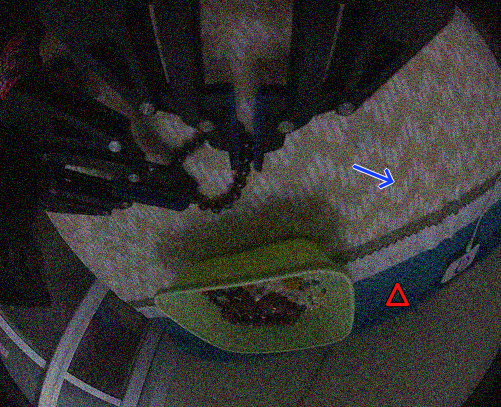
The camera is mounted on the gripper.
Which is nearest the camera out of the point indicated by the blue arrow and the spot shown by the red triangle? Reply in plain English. That's the point indicated by the blue arrow.
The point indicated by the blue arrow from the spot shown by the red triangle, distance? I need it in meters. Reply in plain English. That's roughly 0.208 metres.
